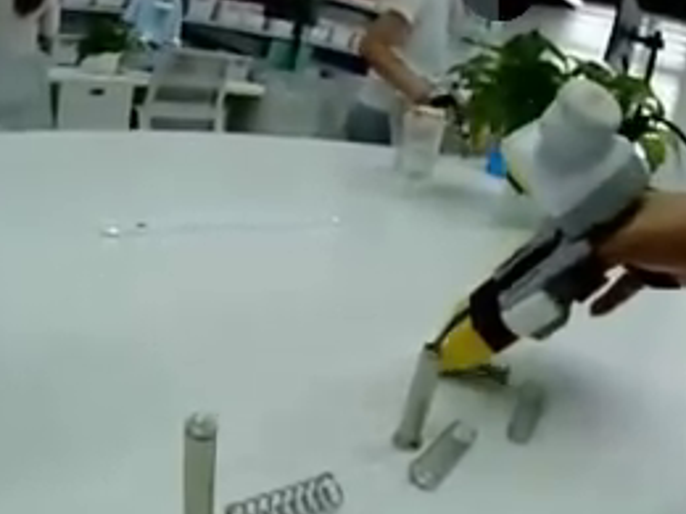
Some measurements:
### Could you estimate how far point <563, 217> is from the camera?
[A] 2.4 inches
[B] 5.2 inches
[C] 11.5 inches
[D] 1.1 inches
C

### Estimate the true distance between point <296, 433> and point <162, 138>.
[A] 9.4 inches
[B] 35.4 inches
[C] 18.3 inches
[D] 68.5 inches
B

### How far into the scene is point <196, 496>, counting from the camera?
[A] 7.5 inches
[B] 12.0 inches
A

### Which is further into the scene, point <415, 141> or point <418, 475>?
[A] point <418, 475>
[B] point <415, 141>
B

### Point <180, 75> is further than point <296, 433> by how much?
[A] 107.7 inches
[B] 15.1 inches
[C] 55.9 inches
[D] 29.0 inches
A

### What's the 3D distance point <196, 496> to point <180, 75>?
[A] 257.8 inches
[B] 60.5 inches
[C] 124.9 inches
[D] 532.3 inches
C

### Checking: how far is point <162, 138> from my camera right now?
[A] 85.4 inches
[B] 41.1 inches
[C] 367.6 inches
[D] 177.1 inches
B

